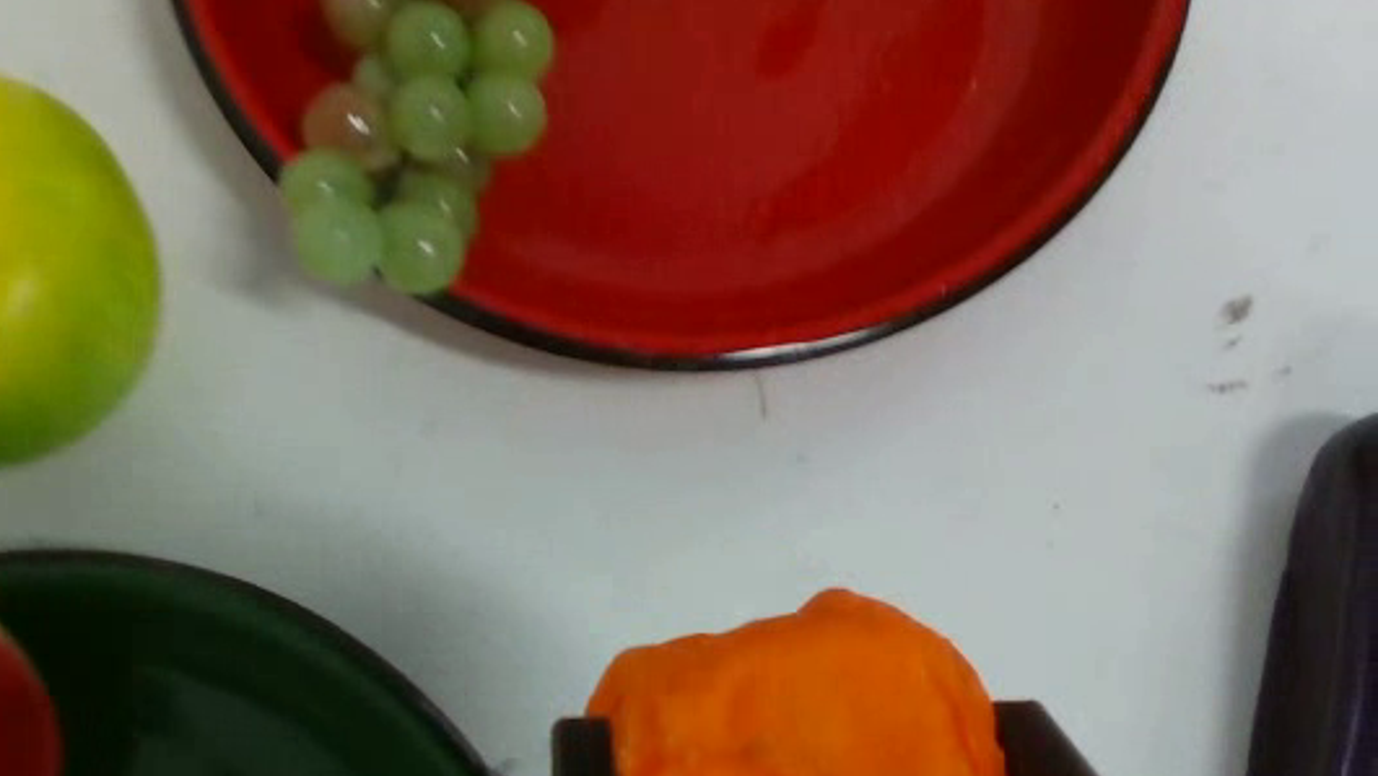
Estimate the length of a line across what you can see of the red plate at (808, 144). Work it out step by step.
Real size ≈ 13.7 cm
Edge pixels: (496, 179), (1104, 179)
Size in pixels = 1104 − 496 = 608 px
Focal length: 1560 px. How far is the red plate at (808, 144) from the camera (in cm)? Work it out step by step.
Distance = focal length × real size ÷ size in pixels = 1560 × 13.7 ÷ 608 = 35.2 cm
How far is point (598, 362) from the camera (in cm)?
34.2
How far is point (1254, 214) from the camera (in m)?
0.398
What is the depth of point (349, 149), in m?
0.333
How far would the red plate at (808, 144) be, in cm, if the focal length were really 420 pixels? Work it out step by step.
Distance = focal length × real size ÷ size in pixels = 420 × 13.7 ÷ 608 = 9.5 cm
